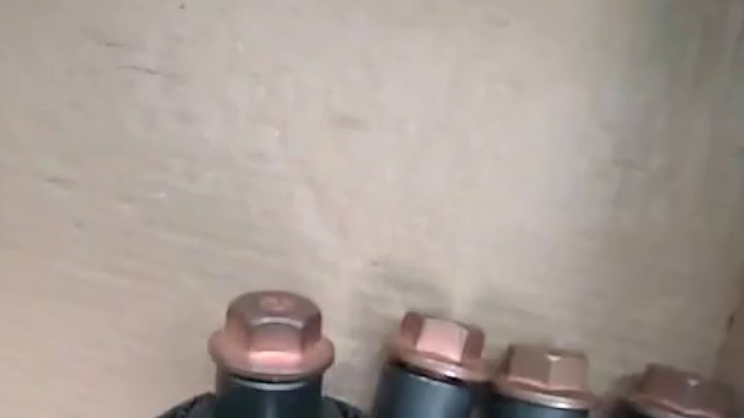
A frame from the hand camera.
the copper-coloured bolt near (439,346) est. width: 1.2 centimetres
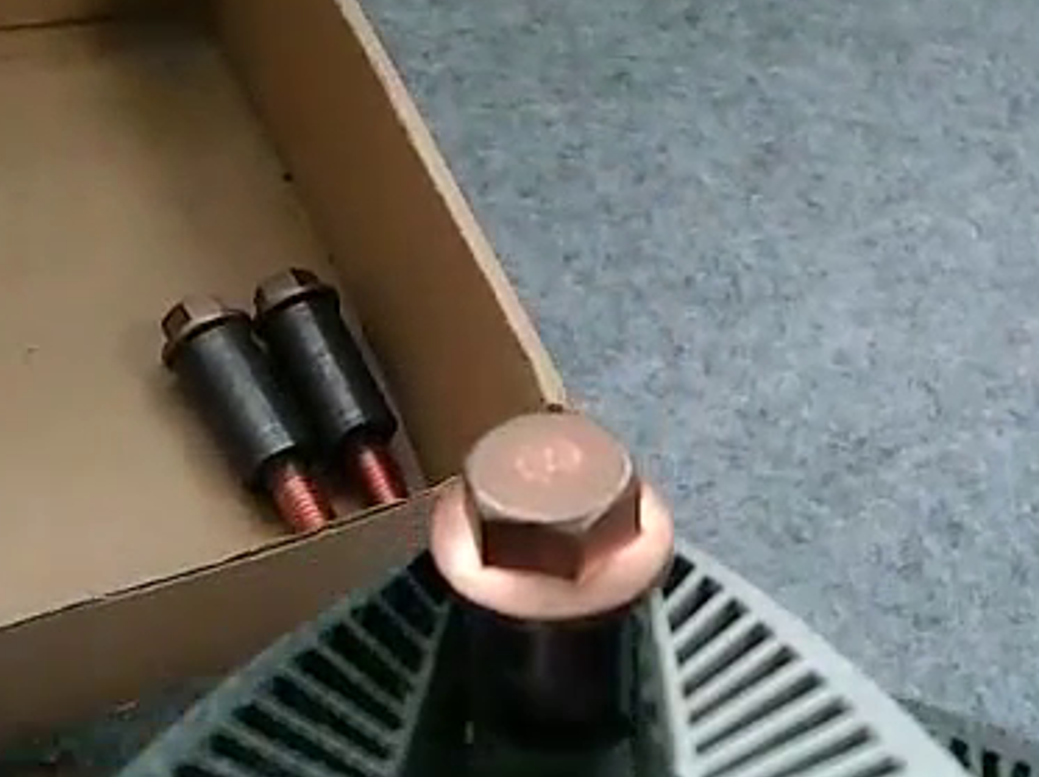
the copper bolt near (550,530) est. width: 1.9 centimetres
